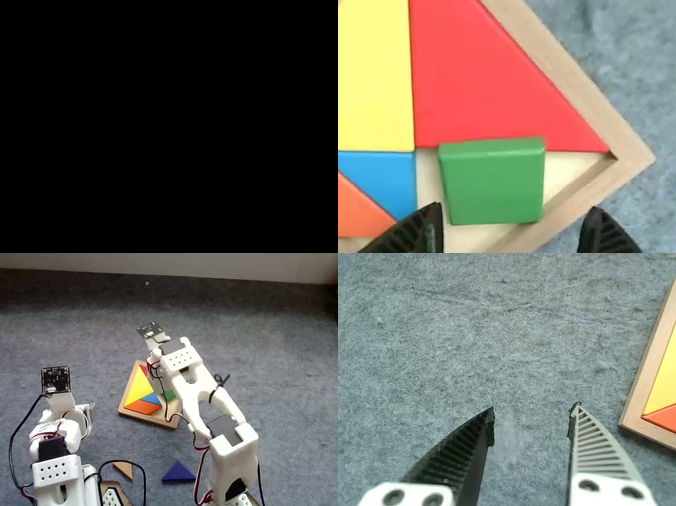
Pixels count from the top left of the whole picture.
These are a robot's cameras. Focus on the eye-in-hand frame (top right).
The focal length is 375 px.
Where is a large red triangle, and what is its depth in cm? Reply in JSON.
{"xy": [478, 69], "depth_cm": 12.3}
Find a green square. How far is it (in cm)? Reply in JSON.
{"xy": [493, 180], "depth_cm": 13.2}
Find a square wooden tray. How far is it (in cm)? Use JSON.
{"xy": [616, 162], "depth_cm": 13.5}
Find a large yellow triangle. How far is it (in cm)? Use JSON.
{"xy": [346, 85], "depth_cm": 12.5}
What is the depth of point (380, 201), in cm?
14.0
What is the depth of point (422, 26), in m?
0.118
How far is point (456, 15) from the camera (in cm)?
11.7
